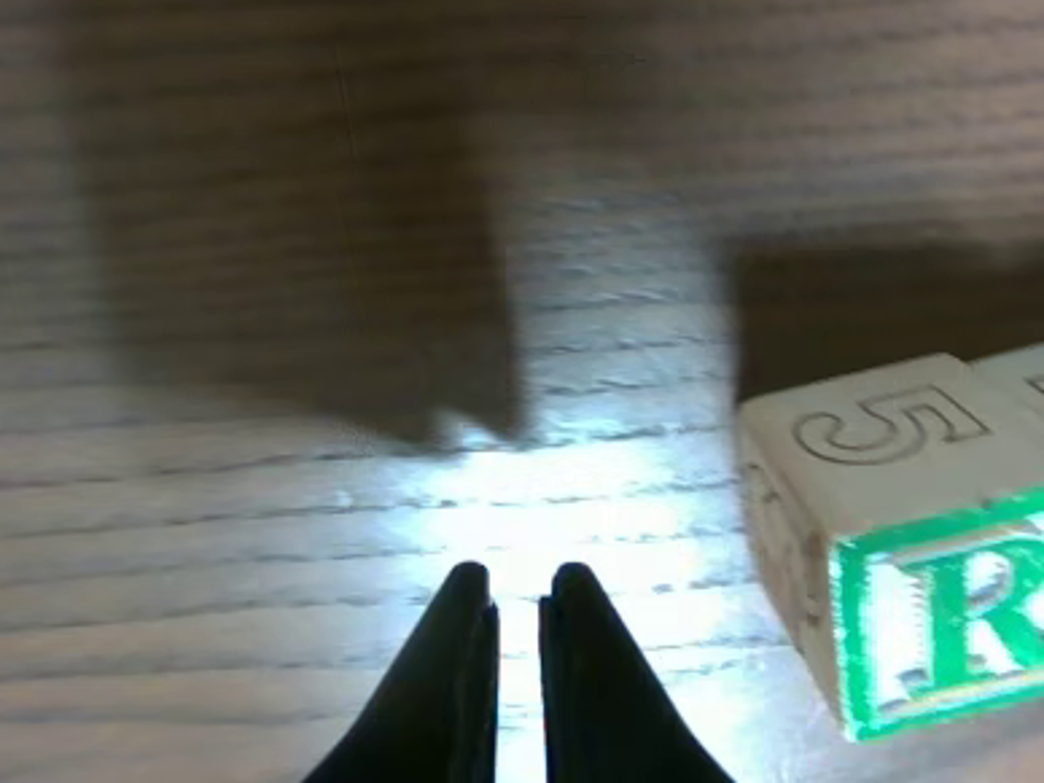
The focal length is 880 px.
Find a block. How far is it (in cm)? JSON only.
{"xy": [926, 507], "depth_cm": 8.3}
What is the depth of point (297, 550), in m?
0.112
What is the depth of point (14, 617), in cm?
11.2
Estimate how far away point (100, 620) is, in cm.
11.3
